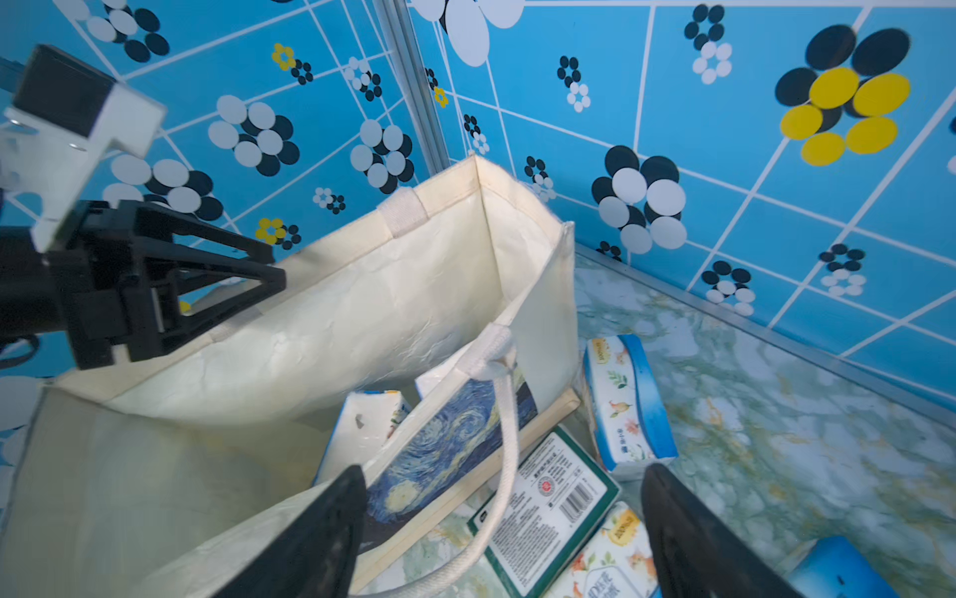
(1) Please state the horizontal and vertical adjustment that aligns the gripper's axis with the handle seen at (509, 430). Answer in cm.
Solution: right by 0.8 cm and down by 10.0 cm
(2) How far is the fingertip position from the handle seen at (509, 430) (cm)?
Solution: ~14.8 cm
